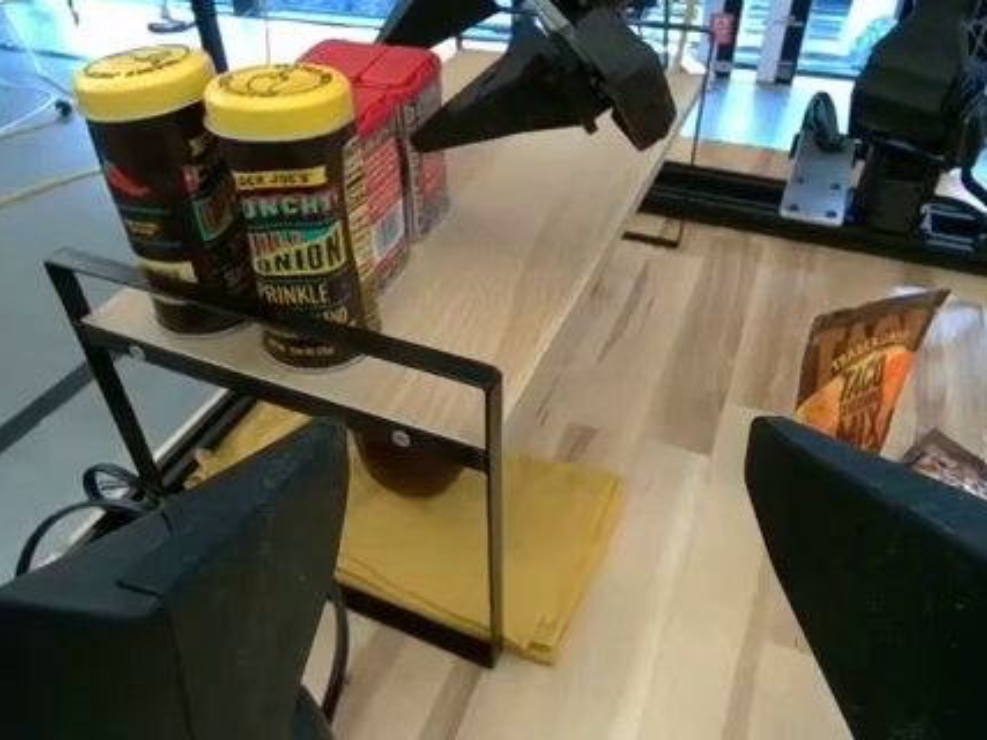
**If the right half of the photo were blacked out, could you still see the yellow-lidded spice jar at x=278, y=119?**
Yes

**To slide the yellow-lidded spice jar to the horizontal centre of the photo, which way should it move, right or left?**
Right

